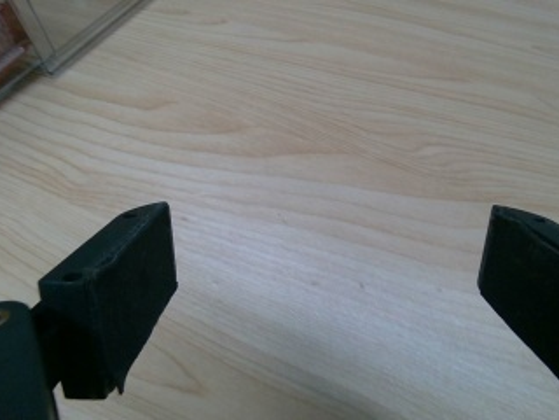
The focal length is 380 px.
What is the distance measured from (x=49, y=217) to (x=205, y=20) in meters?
0.187

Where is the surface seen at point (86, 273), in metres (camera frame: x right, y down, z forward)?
(-0.032, 0.011, 0.064)

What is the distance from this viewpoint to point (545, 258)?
7.2cm

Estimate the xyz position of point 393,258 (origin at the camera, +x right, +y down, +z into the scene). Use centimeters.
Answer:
(5.2, 2.2, 16.9)

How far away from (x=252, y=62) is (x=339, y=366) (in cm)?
19.9

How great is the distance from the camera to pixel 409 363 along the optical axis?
0.143 m

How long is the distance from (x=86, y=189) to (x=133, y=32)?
145mm

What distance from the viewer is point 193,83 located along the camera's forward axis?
242 millimetres

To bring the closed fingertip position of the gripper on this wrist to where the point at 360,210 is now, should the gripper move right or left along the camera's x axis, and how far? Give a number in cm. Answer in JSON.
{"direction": "right", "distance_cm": 2.6}

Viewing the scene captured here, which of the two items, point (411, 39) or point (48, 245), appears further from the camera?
point (411, 39)

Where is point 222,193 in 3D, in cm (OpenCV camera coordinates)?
(-2.8, -0.8, 19.1)

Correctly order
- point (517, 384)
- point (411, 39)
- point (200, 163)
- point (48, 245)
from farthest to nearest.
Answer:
1. point (411, 39)
2. point (200, 163)
3. point (48, 245)
4. point (517, 384)

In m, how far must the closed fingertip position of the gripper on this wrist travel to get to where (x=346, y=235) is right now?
0.067

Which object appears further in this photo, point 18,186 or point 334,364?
point 18,186

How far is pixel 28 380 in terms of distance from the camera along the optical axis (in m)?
0.049

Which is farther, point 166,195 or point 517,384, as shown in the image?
point 166,195

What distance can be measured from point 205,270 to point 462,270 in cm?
11.3

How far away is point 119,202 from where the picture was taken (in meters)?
0.188

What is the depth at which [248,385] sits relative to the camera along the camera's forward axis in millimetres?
140

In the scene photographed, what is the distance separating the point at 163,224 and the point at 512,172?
0.620ft

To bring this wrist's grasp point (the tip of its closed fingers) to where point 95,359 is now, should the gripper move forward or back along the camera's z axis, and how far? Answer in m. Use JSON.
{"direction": "back", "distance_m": 0.046}

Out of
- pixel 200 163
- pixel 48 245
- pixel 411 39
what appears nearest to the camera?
pixel 48 245

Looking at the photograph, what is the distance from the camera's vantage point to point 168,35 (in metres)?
0.274

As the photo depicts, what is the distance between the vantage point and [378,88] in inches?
9.43

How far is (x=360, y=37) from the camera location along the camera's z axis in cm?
27.3

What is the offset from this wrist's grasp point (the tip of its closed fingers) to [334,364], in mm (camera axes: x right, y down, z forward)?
(8, 52, 32)

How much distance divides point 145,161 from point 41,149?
0.193 ft
